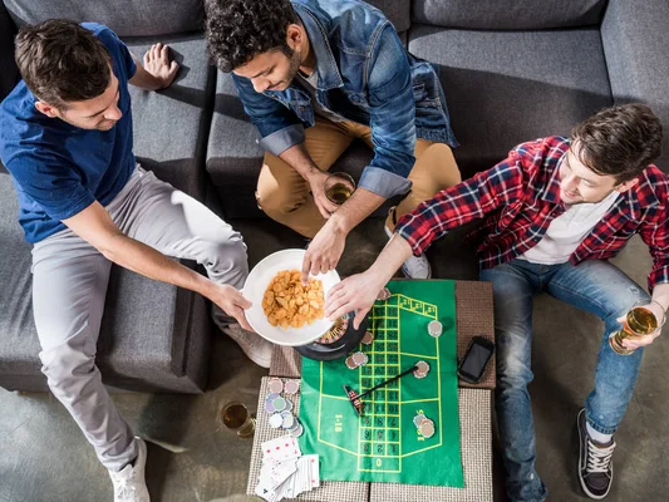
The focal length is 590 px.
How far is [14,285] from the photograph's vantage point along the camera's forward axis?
2.07 m

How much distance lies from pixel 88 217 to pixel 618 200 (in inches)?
62.8

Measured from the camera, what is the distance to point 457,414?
1703 millimetres

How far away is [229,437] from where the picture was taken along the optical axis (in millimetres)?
2309

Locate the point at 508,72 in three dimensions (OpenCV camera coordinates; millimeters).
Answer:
(699, -716, 2333)

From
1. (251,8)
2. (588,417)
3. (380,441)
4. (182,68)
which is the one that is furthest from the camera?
(182,68)

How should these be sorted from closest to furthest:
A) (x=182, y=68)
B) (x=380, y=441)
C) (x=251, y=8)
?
1. (x=251, y=8)
2. (x=380, y=441)
3. (x=182, y=68)

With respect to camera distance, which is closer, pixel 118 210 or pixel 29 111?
pixel 29 111

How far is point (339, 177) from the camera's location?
204cm

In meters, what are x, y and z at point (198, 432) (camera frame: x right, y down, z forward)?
(-0.54, 0.72, 2.33)

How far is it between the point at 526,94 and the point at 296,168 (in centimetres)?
96

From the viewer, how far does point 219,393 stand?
239 cm

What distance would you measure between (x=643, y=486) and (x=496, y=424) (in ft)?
1.85

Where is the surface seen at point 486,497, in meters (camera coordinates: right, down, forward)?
(0.42, 0.68, 1.62)

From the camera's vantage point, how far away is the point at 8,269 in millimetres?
2090

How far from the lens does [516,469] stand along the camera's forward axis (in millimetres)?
1993

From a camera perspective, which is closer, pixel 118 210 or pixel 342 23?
pixel 342 23

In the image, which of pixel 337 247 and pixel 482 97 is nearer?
pixel 337 247

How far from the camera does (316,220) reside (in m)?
2.39

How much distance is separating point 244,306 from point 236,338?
62 cm

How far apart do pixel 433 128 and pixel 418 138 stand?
7 centimetres

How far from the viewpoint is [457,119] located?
2.27m

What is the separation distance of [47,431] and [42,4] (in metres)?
1.71
